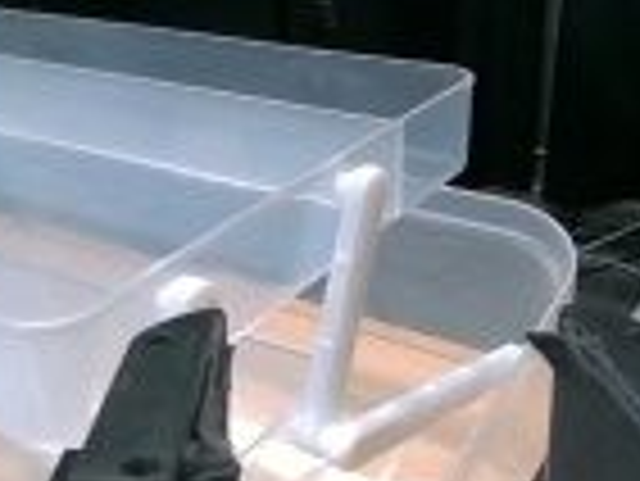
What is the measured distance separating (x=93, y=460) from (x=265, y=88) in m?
0.213

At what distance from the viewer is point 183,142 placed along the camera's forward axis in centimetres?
28.4

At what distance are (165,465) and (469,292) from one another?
296 millimetres

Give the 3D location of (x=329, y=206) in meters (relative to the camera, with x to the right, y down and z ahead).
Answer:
(0.002, -0.007, 0.211)

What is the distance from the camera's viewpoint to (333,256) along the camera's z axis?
0.215 metres

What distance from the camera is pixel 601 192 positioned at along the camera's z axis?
2214 millimetres

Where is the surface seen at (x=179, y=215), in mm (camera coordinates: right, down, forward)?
(-41, -7, 289)

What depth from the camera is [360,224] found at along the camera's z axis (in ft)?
0.688

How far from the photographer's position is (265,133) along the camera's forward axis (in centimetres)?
26.9

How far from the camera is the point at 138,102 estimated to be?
0.287 m

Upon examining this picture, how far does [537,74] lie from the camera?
214.8 centimetres

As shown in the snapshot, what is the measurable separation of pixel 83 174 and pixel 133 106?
0.031 meters

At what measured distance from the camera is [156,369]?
9.1 cm

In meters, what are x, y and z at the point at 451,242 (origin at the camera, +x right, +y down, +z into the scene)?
(0.047, 0.001, 0.357)

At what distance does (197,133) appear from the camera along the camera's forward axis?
28.0 cm
